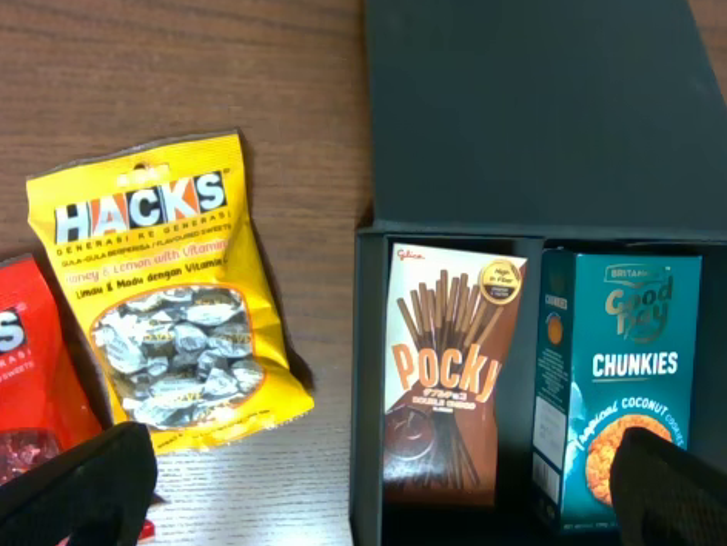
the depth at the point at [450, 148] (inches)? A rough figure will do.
9 inches.
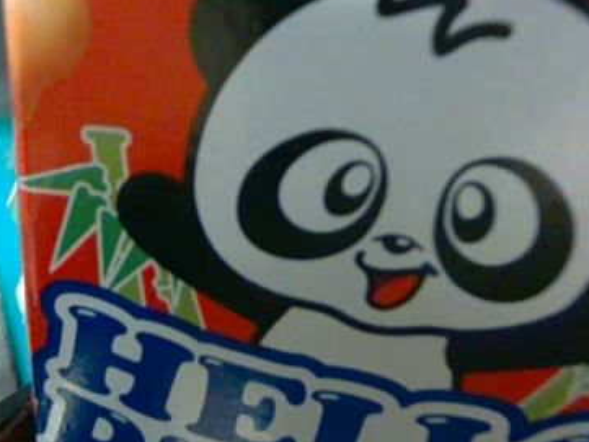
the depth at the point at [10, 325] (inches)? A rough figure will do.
9 inches.
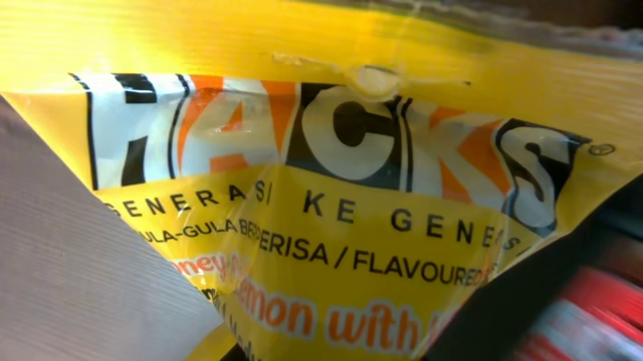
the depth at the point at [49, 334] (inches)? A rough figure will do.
10 inches.
